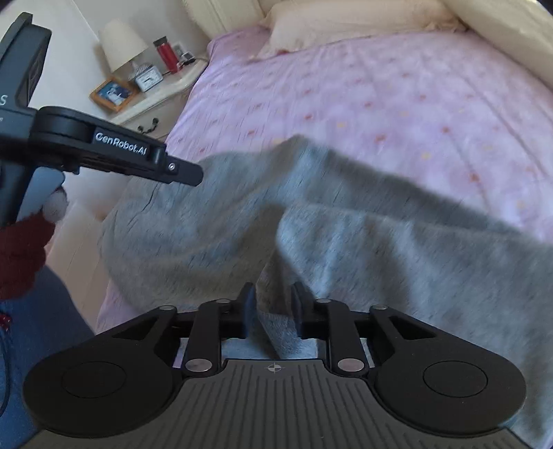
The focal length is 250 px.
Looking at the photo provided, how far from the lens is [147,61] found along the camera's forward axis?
92.8cm

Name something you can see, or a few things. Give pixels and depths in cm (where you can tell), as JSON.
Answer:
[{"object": "bed", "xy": [380, 103], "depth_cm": 30.9}, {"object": "pants", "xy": [345, 248]}]

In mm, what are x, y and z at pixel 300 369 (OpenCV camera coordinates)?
(6, 34, 56)

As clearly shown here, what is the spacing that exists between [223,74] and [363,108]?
0.485 m

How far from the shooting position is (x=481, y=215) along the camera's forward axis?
0.561 ft

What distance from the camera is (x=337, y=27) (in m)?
0.536

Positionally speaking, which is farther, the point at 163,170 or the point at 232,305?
the point at 163,170

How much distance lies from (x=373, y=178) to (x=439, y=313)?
5.33 inches

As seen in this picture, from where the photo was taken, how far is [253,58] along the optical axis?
60.2 centimetres

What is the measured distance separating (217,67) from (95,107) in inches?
26.71

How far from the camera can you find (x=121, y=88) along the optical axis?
90.2 centimetres

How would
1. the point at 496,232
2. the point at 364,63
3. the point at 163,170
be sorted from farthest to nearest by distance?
the point at 364,63 → the point at 163,170 → the point at 496,232

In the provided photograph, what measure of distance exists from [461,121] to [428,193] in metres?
0.154

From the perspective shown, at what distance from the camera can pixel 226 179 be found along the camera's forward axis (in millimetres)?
288

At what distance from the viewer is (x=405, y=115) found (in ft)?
0.917

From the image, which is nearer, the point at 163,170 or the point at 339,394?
the point at 339,394

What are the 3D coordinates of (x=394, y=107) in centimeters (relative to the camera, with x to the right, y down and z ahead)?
(16.2, -16.6, 29.5)

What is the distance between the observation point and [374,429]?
0.117ft
